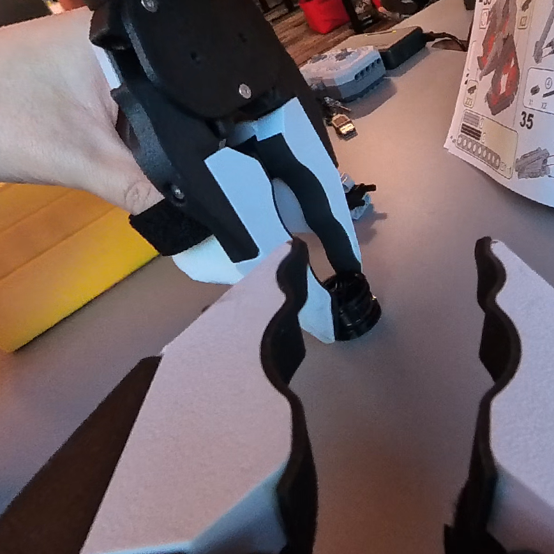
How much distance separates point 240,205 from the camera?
0.20 meters

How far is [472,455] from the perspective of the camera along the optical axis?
16.7cm

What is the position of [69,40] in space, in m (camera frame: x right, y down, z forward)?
(-0.071, -0.088, 0.218)

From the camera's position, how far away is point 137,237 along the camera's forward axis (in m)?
0.44

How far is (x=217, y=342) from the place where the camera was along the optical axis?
100 millimetres

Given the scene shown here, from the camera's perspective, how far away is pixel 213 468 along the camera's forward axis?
0.07 m

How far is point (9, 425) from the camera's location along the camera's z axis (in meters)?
0.36

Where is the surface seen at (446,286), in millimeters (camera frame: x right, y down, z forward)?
(86, 5, 241)

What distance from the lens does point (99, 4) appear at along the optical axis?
0.613 feet

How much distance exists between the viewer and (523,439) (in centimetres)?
6.8

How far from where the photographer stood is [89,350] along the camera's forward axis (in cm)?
38.4

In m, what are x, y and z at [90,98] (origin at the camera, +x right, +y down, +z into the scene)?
(-0.065, -0.067, 0.220)
